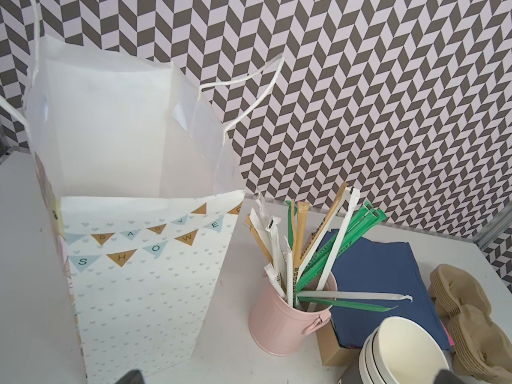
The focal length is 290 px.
* **the bag at 130,207 separation from fingertips:** 127 millimetres
